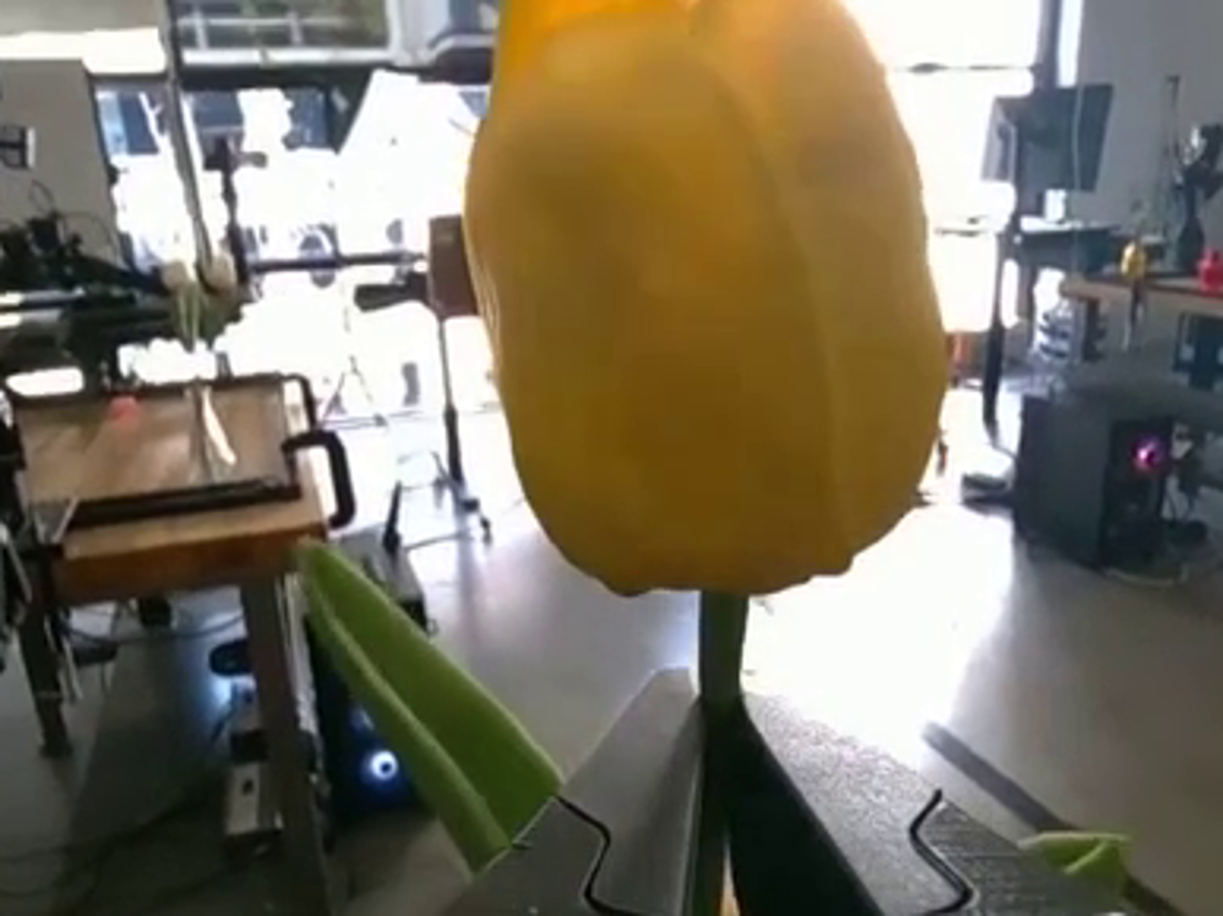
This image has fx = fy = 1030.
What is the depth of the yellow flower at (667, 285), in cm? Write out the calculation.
Actual span ≈ 3.5 cm
Edges: (486, 314), (923, 246)
Apparent span = √((923 − 486)² + (314 − 246)²) = 442 px
Depth = focal length × actual span / apparent span = 1030 × 3.5 / 442 = 8.2 cm
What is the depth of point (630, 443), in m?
0.08
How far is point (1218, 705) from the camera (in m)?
2.41
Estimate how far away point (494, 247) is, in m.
0.08
